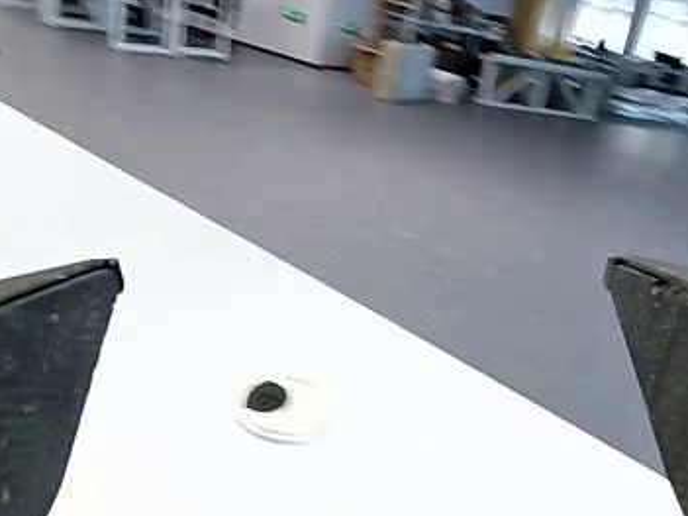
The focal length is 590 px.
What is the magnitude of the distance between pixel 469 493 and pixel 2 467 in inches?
11.18

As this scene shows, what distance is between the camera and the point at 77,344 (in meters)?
0.088

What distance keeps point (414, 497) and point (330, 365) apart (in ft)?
0.363

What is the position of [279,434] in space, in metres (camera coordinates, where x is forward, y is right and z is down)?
(0.328, -0.035, 0.096)

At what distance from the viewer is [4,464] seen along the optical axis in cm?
7.3

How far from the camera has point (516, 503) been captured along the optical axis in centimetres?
31.7

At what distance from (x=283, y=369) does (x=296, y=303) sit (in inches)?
3.42

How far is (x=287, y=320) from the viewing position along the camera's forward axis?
1.428 feet

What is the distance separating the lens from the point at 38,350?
78mm

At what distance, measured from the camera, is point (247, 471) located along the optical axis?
303 millimetres

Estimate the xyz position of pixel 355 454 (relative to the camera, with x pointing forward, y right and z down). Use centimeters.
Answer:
(32.7, 0.7, 10.7)

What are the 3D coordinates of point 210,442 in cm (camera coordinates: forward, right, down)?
(31.7, -7.0, 9.7)

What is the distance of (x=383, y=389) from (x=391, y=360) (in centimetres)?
3.5

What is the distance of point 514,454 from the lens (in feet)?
1.147

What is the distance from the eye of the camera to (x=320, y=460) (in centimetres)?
31.8

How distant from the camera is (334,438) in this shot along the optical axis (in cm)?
33.5
